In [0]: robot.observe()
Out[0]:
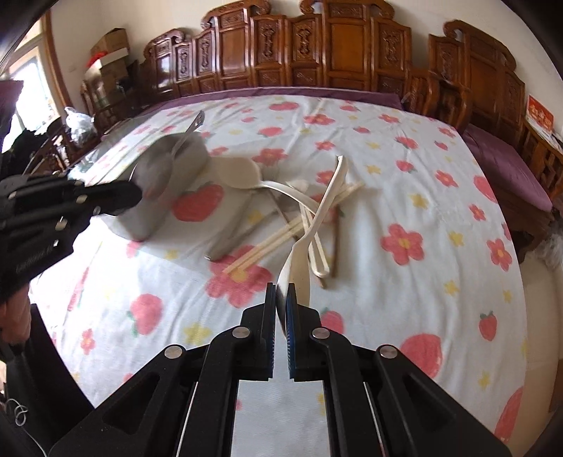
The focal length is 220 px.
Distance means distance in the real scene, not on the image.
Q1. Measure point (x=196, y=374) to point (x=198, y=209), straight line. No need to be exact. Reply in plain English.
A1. They're about 25 centimeters apart.

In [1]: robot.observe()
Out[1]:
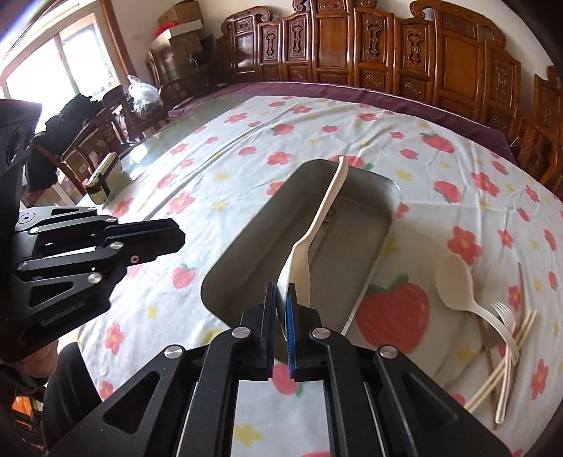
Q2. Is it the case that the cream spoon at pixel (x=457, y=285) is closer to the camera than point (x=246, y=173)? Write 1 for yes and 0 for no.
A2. 1

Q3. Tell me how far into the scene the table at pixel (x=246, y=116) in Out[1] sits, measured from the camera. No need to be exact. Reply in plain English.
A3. Roughly 53 centimeters.

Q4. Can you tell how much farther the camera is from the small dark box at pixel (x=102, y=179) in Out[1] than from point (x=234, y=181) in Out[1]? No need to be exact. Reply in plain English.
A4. 7 centimeters behind.

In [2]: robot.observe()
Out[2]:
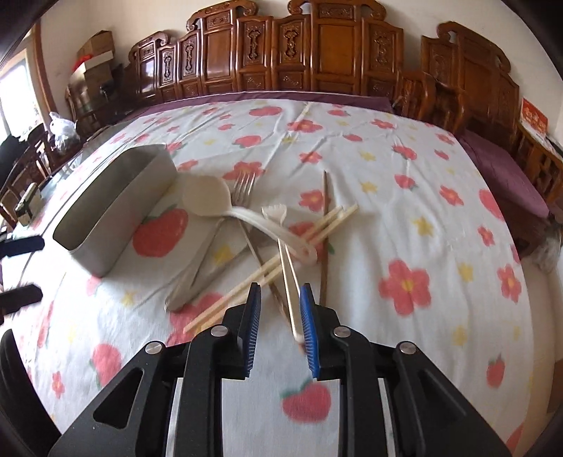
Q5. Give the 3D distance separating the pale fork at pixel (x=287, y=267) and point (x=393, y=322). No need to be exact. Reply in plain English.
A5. Roughly 10 centimeters in a straight line.

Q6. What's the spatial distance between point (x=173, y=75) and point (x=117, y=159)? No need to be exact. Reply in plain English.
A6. approx 139 centimeters

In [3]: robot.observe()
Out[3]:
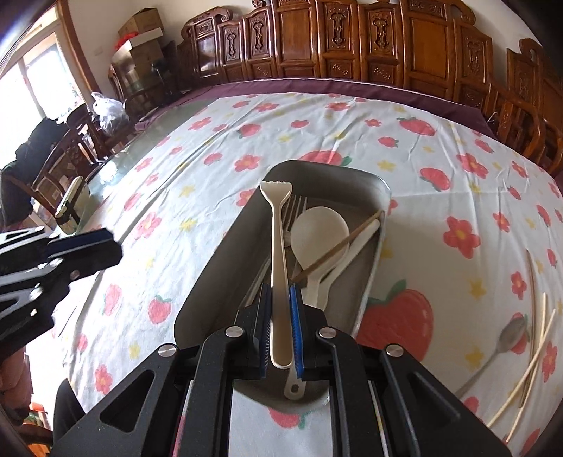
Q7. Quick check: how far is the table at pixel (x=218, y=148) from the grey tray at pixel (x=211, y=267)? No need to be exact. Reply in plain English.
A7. ~29 centimeters

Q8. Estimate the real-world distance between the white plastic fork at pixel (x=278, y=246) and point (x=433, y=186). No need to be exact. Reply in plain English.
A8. Estimated: 24 centimeters.

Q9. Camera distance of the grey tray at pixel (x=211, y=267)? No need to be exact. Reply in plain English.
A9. 17 centimeters, roughly.

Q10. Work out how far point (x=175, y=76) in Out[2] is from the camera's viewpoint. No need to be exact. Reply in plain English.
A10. Maybe 108 centimeters.

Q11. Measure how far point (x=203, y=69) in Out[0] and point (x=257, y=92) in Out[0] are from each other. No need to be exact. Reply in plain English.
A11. Close to 59 centimeters.

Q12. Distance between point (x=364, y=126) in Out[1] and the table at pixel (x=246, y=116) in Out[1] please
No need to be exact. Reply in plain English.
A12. That's roughly 32 centimeters.

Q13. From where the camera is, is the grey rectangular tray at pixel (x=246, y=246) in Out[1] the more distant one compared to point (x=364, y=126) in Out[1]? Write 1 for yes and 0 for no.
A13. 0

